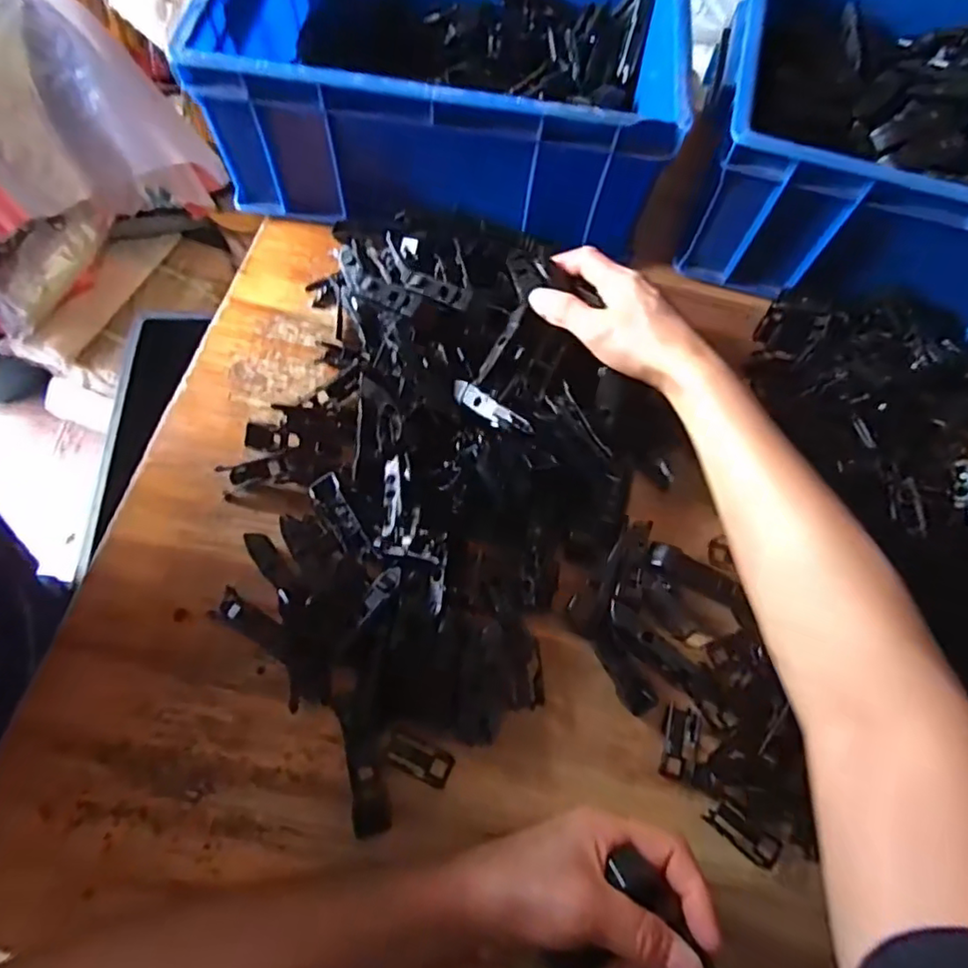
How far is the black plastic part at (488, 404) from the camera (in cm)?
37.8
